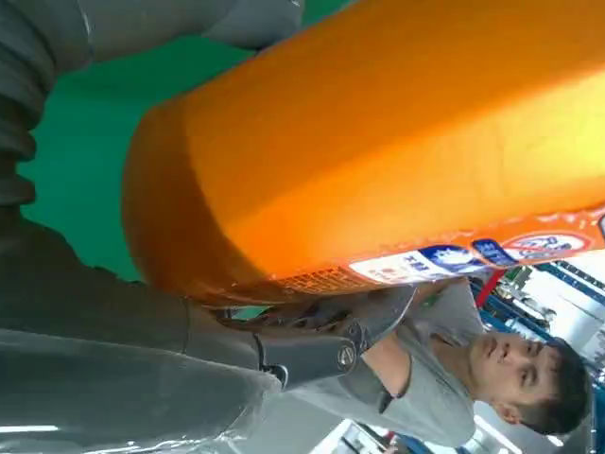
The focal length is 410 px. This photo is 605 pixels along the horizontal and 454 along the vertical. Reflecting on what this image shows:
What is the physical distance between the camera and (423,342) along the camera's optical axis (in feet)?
3.11

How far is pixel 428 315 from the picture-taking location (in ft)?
3.44

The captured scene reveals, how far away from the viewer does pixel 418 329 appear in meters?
0.99

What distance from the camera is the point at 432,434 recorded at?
31.05 inches

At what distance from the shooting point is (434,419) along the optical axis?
0.78m

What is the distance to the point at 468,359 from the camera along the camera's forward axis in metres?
0.85

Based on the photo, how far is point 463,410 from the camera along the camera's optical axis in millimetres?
793

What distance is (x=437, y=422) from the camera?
2.561 ft

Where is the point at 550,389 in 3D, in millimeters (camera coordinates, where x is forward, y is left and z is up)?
(760, -477, -312)

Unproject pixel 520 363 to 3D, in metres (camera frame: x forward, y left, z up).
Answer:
(0.783, -0.429, -0.269)

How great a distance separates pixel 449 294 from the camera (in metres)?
1.09
